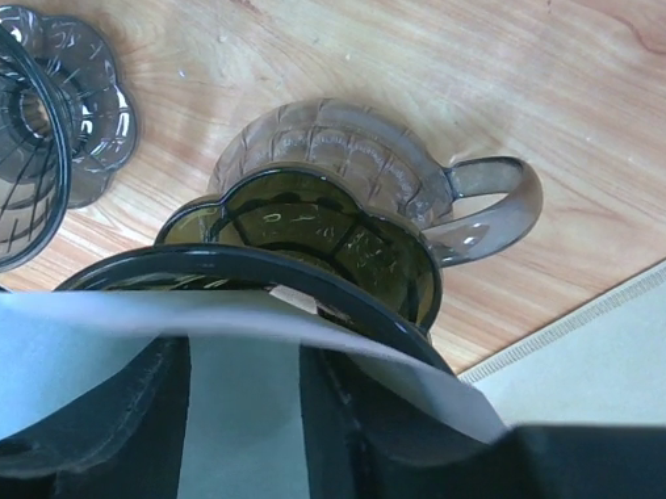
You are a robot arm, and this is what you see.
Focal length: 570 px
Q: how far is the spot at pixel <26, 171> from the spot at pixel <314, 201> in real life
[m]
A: 0.163
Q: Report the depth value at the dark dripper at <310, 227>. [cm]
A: 16.8
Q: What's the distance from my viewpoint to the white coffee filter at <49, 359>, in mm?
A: 91
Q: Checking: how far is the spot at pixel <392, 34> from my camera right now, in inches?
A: 9.5
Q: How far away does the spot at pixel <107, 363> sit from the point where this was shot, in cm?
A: 9.8
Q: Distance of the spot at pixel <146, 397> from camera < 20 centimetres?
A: Yep.
